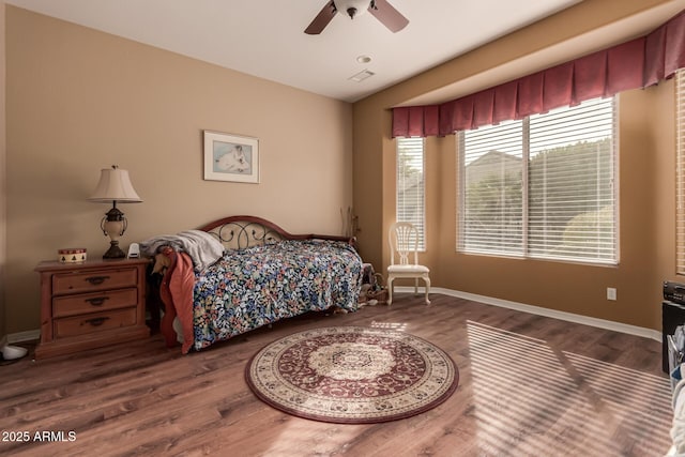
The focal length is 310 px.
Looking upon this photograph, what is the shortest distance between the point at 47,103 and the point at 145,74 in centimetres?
80

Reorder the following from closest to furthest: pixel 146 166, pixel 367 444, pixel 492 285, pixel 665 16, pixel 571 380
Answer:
1. pixel 367 444
2. pixel 571 380
3. pixel 665 16
4. pixel 146 166
5. pixel 492 285

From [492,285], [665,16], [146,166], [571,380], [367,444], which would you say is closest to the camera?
[367,444]

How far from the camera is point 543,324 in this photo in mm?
2854

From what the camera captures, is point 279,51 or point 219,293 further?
point 279,51

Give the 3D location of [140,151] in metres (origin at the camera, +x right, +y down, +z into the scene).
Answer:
(-1.89, -0.72, 2.92)

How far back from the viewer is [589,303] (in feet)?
9.44

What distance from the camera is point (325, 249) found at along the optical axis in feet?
10.9

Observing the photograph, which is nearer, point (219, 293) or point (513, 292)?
point (219, 293)

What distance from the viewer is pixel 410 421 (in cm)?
150

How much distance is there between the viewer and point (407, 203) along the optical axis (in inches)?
162

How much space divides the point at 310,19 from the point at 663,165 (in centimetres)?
305

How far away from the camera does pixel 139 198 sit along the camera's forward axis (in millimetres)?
2721

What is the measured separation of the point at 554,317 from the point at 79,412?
3706 millimetres

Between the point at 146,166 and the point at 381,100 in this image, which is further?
the point at 381,100

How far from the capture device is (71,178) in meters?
2.62

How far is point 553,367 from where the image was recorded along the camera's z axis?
2029 mm

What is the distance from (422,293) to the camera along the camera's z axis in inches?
158

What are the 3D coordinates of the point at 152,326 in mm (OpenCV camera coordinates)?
(-1687, 874, 2775)

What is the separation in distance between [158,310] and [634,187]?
4271 mm

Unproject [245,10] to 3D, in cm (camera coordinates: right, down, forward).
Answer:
(-75, -170, 244)

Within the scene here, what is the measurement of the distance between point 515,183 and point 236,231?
3.16 m

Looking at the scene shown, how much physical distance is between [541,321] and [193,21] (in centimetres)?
407
